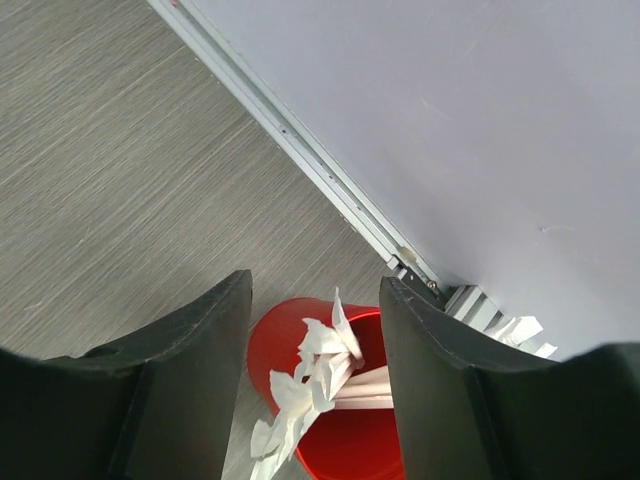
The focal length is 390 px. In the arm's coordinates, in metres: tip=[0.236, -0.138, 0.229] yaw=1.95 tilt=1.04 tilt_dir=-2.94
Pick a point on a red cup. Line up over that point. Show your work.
Red cup: pixel (340, 440)
Going straight down, the gripper lands at: (248, 291)
Error right in the picture ~ 0.057 m
Error up in the picture ~ -0.103 m
Picture right, in the arm's axes = (cos(yaw), sin(yaw)) = (cos(1.95), sin(1.95)) = (-0.370, 0.929)
Picture up, in the arm's axes = (-sin(yaw), cos(yaw)) = (-0.929, -0.370)
Move = error right * picture right + error up * picture up = 0.057 * (-0.370, 0.929) + (-0.103) * (-0.929, -0.370) = (0.075, 0.091) m
Goal = tip + move = (0.236, -0.138) + (0.075, 0.091) = (0.311, -0.047) m
Distance to move = sqrt(0.075**2 + 0.091**2) = 0.118 m
Already lined up (within 0.02 m)? 0.118 >= 0.02, so no
